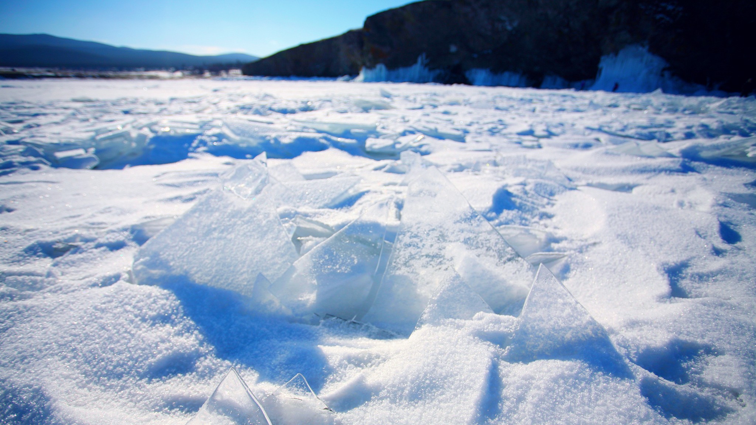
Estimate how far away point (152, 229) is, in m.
1.086
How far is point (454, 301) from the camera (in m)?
0.669
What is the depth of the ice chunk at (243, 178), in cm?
125.8
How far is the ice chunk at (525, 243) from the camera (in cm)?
102.4
